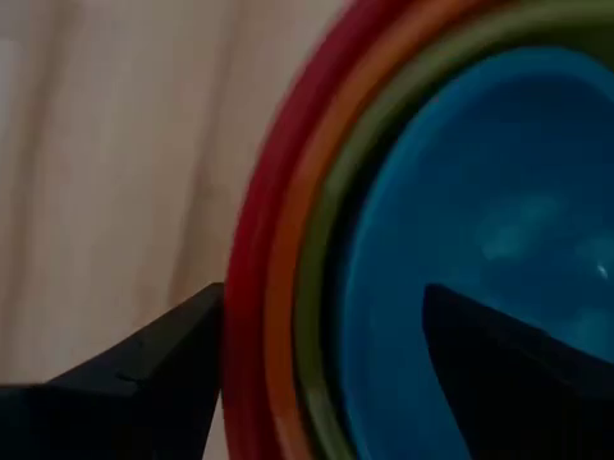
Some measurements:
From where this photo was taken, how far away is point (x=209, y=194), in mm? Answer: 205
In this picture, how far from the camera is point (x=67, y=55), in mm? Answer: 196
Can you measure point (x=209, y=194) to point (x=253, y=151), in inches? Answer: 1.2
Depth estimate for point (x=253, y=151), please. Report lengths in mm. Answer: 208
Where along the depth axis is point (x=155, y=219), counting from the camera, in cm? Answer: 20.2
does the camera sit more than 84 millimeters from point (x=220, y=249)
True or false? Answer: true
